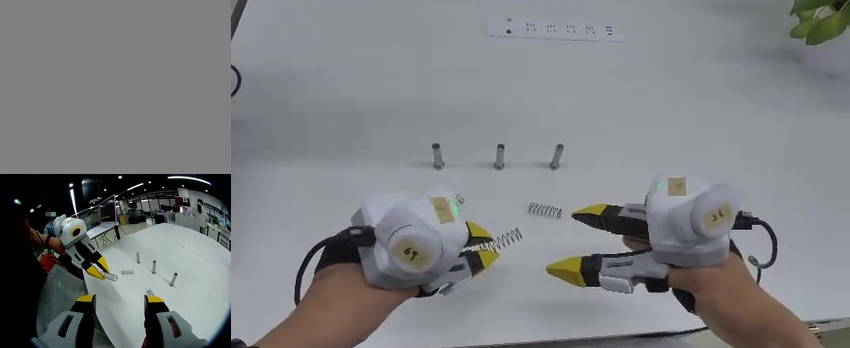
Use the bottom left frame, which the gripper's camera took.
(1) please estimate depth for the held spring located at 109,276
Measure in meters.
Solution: 0.18m
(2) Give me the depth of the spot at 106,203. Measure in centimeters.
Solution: 51cm
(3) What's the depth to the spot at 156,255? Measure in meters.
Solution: 0.36m
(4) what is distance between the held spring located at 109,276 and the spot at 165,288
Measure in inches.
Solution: 8in
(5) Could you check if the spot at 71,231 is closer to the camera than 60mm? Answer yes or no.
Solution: No
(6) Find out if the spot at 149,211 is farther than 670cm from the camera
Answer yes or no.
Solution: No
